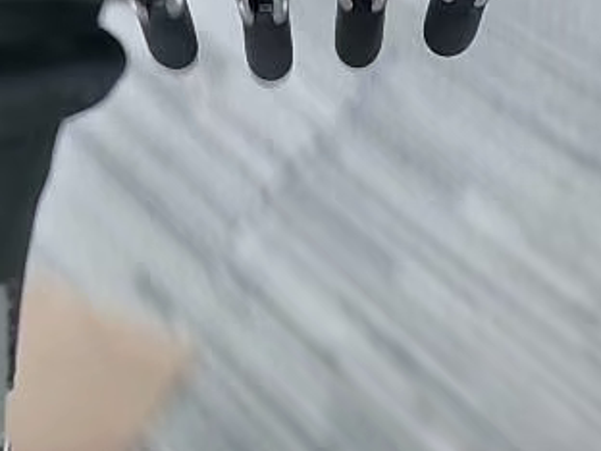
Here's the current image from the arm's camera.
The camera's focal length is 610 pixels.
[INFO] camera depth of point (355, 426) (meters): 0.617
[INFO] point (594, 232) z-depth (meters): 0.650
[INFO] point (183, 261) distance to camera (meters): 0.675
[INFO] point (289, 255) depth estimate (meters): 0.668
